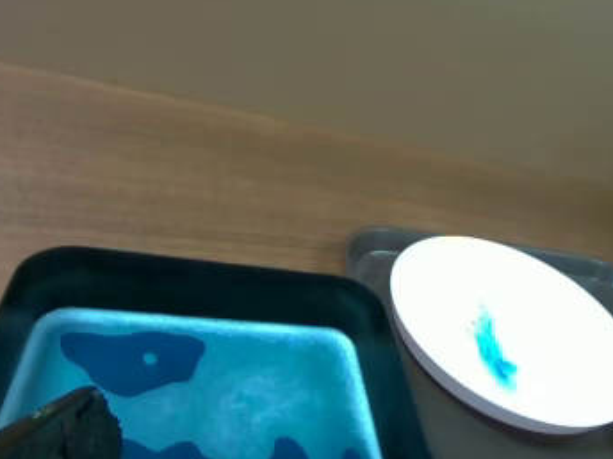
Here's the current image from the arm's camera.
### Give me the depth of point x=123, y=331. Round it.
32 cm

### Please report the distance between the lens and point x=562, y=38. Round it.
60 cm

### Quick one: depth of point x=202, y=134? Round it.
55 cm

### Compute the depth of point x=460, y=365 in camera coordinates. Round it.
36 cm

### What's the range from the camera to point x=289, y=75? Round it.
60 cm

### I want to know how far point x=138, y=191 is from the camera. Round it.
45 cm

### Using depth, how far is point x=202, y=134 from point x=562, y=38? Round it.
40 cm

